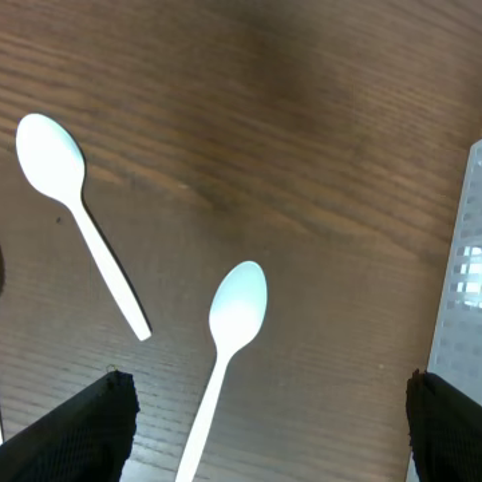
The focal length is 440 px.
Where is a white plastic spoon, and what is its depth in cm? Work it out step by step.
Location: (47, 151)
Edges: (28, 114), (141, 339)
Size in the image = sqrt((141 - 28)**2 + (339 - 114)**2) = 252 px
True size ~ 16.9 cm
Depth = focal length * true size / size in the image = 440 * 16.9 / 252 = 29.5 cm
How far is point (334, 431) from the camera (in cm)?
31.2
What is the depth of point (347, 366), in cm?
31.8
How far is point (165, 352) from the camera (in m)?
0.296
